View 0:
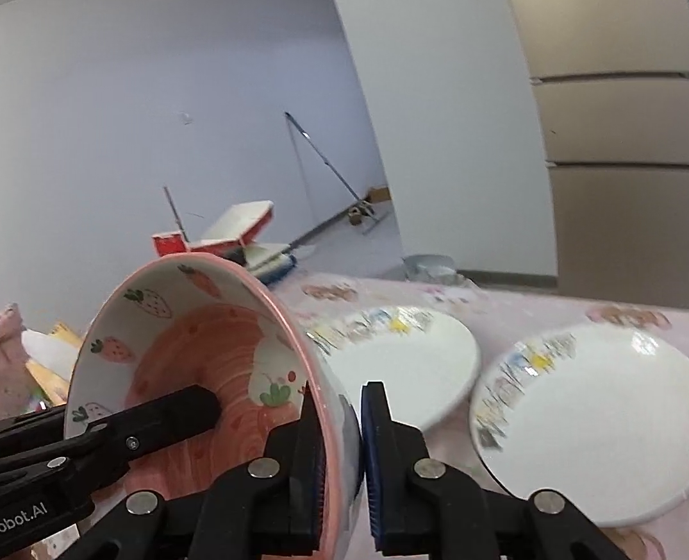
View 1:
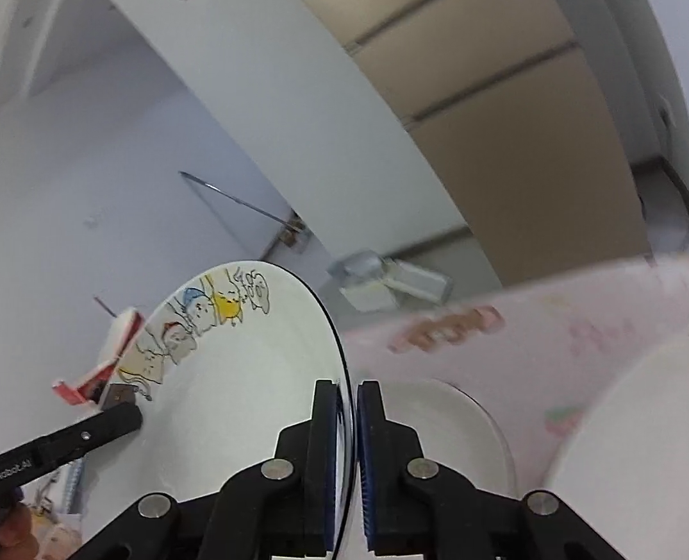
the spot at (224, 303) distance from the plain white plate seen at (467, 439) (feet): 0.5
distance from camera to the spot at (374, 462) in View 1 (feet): 0.3
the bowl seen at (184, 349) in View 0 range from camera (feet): 0.5
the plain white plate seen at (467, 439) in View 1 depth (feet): 0.6
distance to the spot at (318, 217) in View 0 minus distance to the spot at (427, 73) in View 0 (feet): 5.8
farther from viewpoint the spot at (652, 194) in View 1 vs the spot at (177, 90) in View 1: spot at (177, 90) in View 1
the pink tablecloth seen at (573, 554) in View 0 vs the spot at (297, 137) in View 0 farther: spot at (297, 137) in View 0
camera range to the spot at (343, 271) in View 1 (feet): 5.8
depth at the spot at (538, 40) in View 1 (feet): 2.3
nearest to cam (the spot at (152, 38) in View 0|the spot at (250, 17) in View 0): spot at (152, 38) in View 0
